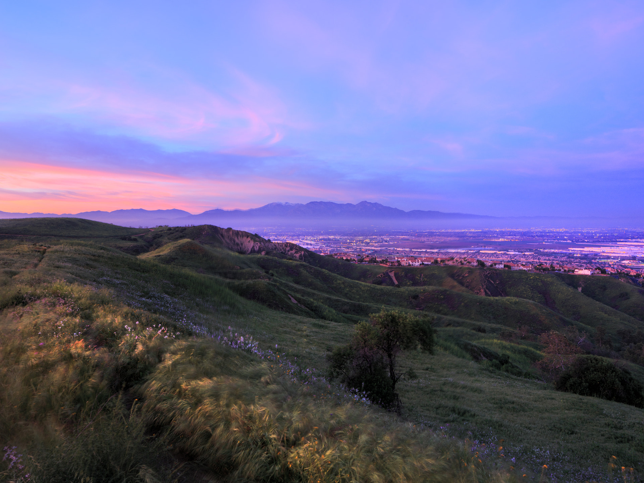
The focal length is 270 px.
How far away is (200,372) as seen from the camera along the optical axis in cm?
582

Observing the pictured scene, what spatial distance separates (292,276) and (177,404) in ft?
218

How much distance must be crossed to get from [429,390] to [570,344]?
28452 millimetres

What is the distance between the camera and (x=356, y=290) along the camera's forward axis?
2743 inches

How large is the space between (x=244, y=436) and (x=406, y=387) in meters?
15.0

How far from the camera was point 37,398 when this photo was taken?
414 cm

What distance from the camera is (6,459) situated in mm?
3027

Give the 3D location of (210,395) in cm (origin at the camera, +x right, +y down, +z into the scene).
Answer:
(-203, 284, 487)

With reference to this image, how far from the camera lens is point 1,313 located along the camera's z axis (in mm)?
7736

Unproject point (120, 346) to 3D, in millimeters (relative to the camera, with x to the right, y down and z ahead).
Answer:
(-4659, 2471, 6241)

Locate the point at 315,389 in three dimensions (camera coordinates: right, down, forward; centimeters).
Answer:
(-17, 460, 816)

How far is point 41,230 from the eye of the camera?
69806mm

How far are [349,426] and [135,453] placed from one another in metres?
3.15

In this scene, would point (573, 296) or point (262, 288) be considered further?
point (573, 296)

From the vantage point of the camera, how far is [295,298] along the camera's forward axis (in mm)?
39340

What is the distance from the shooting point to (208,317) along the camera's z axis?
16485 mm

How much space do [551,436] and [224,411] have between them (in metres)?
14.0

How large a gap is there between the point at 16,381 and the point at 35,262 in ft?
60.0

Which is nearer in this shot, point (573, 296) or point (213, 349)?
point (213, 349)

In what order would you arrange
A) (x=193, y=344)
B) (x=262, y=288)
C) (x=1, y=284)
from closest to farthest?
(x=193, y=344), (x=1, y=284), (x=262, y=288)

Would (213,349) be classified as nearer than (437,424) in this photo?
Yes

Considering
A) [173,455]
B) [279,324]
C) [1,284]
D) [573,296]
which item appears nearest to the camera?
[173,455]

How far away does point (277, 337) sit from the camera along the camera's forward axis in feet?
58.3
